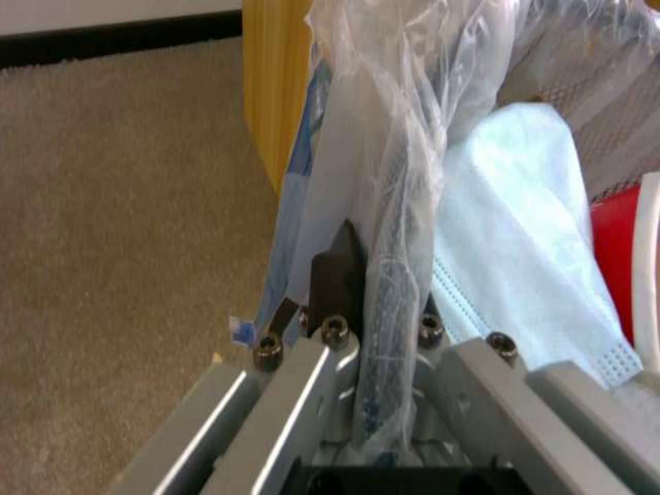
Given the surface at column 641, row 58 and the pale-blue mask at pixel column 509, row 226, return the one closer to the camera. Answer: the pale-blue mask at pixel column 509, row 226
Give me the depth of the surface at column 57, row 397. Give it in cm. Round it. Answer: 44 cm
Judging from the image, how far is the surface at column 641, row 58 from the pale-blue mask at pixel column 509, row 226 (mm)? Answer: 89 mm
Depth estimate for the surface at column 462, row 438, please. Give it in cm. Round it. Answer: 8 cm
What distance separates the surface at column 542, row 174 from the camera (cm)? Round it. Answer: 13 cm
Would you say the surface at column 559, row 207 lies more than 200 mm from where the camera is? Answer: no
